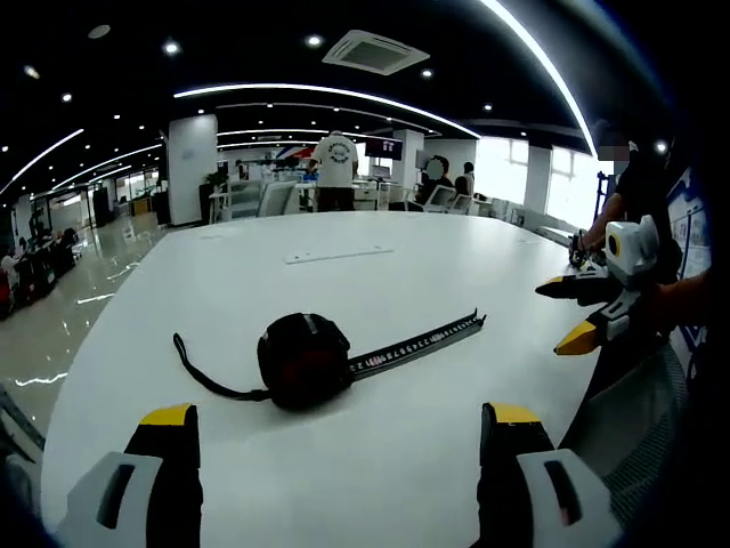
Which one is less deep in the scene, the surface at (x=533, y=218) or the surface at (x=430, y=258)?
Answer:
The surface at (x=430, y=258).
Which one is less deep in the scene, the surface at (x=505, y=348) or the surface at (x=489, y=105)?
Answer:
The surface at (x=505, y=348).
Which one is less deep in the scene, the surface at (x=509, y=180) or the surface at (x=209, y=300)?
Answer:
The surface at (x=209, y=300).
Tell me the distance between the camera and the surface at (x=389, y=154). Use metres.
Answer:
5.72 m.
What's the 3D distance the surface at (x=209, y=300) to the surface at (x=505, y=348)? Use metres.
Answer:
0.49 m.
